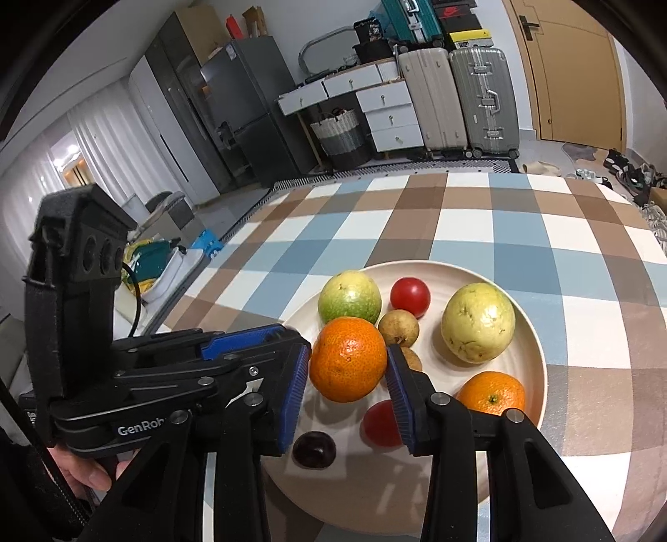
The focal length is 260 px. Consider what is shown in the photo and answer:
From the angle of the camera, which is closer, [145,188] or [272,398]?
[272,398]

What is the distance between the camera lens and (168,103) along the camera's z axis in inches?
69.72

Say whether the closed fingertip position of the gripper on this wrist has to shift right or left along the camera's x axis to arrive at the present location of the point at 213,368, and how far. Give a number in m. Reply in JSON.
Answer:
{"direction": "left", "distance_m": 0.060}

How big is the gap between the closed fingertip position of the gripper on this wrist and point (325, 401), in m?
0.064

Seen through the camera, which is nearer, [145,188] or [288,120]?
[288,120]

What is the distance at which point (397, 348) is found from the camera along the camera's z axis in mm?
113

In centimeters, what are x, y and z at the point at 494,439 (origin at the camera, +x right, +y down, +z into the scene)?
(4.7, 4.8, 6.1)

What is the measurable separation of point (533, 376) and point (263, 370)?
6.05 inches

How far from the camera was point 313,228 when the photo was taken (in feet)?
1.189

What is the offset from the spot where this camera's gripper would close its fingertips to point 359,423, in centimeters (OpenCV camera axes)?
(0.8, 5.2, 2.3)

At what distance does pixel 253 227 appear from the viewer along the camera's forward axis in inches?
17.78

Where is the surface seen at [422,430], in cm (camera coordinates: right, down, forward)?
(2.3, 4.2, 6.6)

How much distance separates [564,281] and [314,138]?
7.023 ft

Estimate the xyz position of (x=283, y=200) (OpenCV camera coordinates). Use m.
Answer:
(-0.128, -0.183, 0.497)

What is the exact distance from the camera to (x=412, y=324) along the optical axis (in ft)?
0.545

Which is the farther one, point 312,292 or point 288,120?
point 288,120

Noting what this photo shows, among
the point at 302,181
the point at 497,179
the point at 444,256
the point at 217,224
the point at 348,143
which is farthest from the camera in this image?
the point at 217,224

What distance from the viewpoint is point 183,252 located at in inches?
30.74

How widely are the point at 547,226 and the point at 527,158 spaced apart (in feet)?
5.016

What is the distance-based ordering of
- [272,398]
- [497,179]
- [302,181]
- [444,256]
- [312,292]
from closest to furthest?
[272,398]
[444,256]
[312,292]
[497,179]
[302,181]

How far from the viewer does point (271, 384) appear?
9.2 centimetres

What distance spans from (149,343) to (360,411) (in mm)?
148

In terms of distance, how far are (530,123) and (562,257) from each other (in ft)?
6.701

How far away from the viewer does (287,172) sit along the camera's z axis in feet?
6.637

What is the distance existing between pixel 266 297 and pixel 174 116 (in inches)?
124.24

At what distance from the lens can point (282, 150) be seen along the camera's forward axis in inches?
72.62

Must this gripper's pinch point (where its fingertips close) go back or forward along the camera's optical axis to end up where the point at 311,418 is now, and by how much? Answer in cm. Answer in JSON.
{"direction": "forward", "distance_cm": 3.6}
